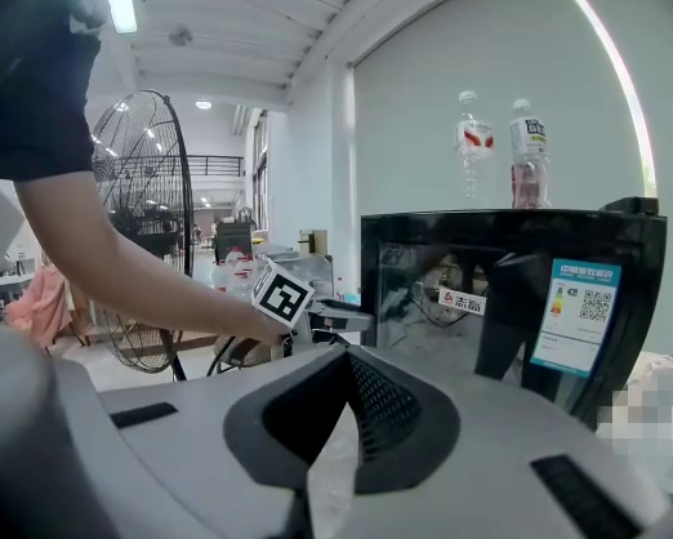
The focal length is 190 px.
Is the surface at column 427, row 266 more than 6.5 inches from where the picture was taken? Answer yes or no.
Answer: yes
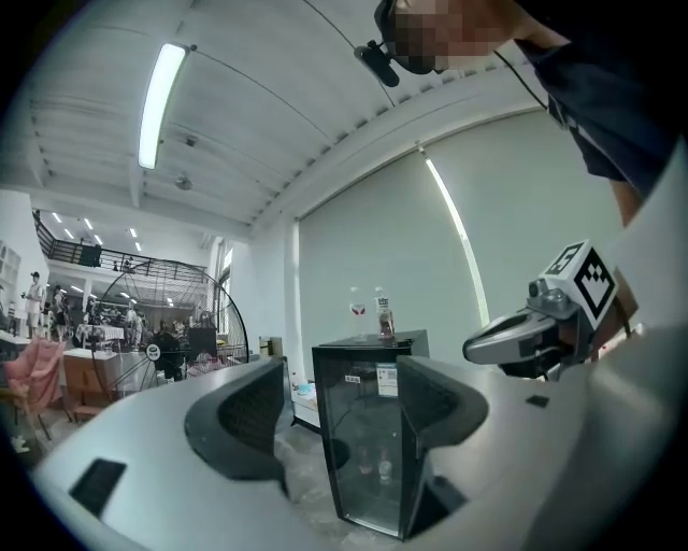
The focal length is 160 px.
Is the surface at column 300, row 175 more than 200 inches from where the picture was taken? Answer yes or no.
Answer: no
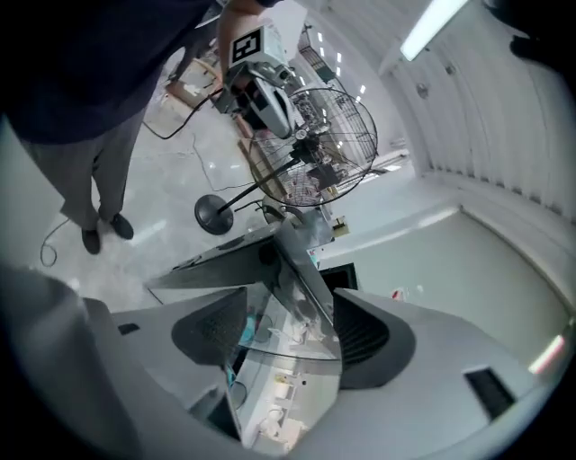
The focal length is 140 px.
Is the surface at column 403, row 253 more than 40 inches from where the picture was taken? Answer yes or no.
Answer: yes
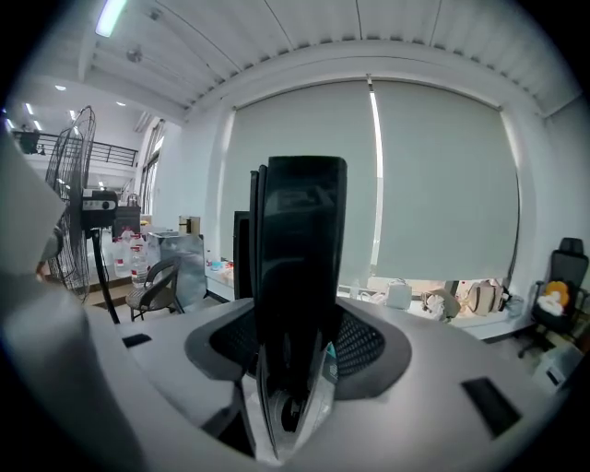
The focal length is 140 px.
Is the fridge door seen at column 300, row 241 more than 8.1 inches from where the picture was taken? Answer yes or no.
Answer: no
